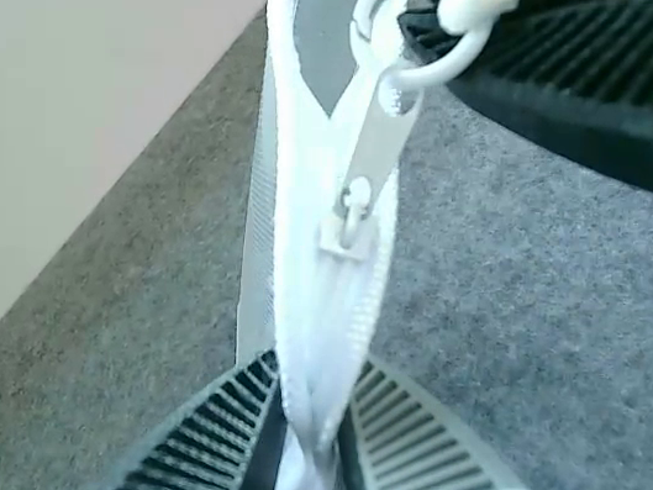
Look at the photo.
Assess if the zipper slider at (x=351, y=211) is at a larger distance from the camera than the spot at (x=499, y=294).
no
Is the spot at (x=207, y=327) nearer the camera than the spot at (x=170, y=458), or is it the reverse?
the spot at (x=170, y=458)
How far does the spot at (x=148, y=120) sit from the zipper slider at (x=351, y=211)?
390 mm
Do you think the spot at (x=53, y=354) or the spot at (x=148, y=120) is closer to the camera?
the spot at (x=53, y=354)
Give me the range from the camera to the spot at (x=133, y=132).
453 mm
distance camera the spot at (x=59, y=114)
412 mm
